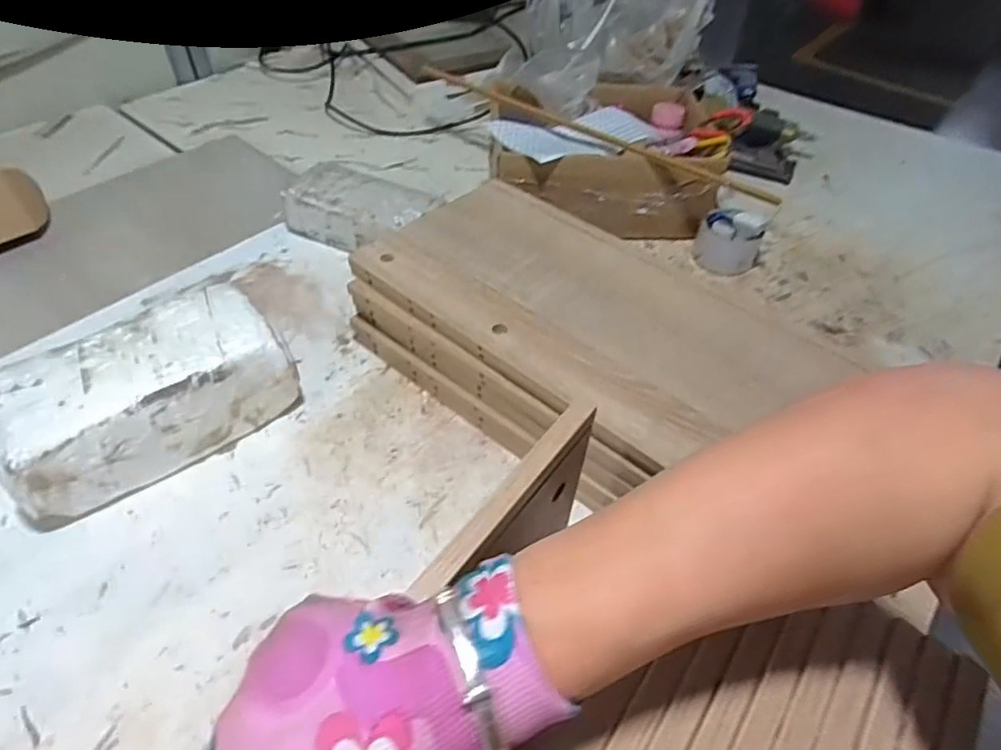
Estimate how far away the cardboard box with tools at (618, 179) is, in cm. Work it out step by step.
Endpoints: (500, 181), (712, 183)
True span ≈ 31.8 cm
Apparent span = √((712 - 500)² + (183 - 181)²) = 212 px
Focal length ≈ 590 px
Distance from the camera = focal length · true span / apparent span = 590 · 31.8 / 212 = 88.5 cm
